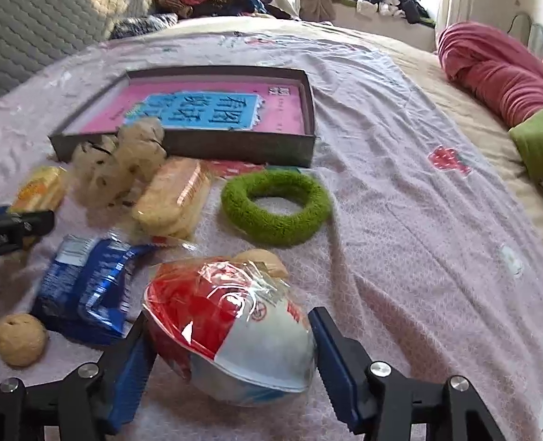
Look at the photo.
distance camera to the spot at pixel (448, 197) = 24.9 cm
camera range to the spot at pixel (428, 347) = 13.9 cm
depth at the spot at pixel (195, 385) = 8.4 cm
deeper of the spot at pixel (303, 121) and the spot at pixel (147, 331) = the spot at pixel (303, 121)
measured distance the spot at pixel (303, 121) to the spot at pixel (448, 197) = 18.9 cm
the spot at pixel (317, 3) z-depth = 203.0 cm
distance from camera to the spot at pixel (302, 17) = 209.0 cm
